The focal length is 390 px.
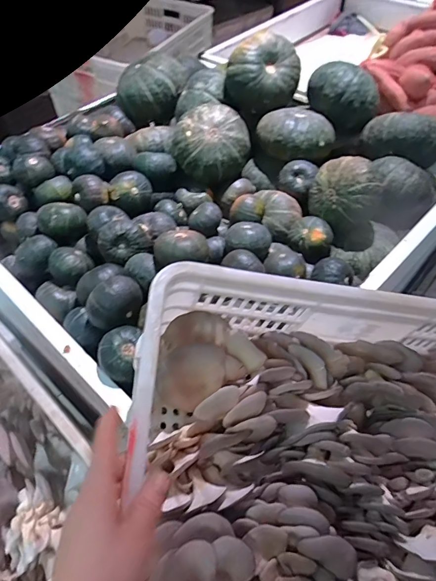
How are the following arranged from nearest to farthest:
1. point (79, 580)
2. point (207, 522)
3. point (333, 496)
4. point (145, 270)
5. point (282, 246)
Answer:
point (79, 580), point (207, 522), point (333, 496), point (145, 270), point (282, 246)

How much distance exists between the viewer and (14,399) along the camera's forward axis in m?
0.675

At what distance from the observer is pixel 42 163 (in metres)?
0.896

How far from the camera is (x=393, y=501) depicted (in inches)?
19.53

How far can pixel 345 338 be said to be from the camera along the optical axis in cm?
59.7

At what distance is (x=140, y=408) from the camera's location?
35.5 cm

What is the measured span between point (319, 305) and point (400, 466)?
0.248m

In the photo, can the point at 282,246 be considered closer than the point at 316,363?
No

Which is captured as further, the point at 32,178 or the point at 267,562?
the point at 32,178

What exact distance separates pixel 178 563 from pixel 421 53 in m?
1.396

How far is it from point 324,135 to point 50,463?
34.66 inches

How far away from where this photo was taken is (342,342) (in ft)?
1.968

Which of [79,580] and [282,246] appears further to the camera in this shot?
[282,246]

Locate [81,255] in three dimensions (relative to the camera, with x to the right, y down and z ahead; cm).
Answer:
(-27.4, -7.1, 79.0)

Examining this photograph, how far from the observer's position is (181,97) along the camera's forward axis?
1.060m

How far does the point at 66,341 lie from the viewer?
684 mm

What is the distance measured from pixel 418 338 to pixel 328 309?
0.196 metres

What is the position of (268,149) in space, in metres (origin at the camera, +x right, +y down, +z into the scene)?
(0.124, -0.346, 0.967)

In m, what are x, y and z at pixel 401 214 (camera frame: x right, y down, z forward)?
(0.407, -0.169, 0.876)

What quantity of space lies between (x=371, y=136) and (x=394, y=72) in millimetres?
291

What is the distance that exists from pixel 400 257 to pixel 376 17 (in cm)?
125.6

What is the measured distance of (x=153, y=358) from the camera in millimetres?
380

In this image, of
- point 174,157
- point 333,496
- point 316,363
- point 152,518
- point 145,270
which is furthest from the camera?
point 174,157
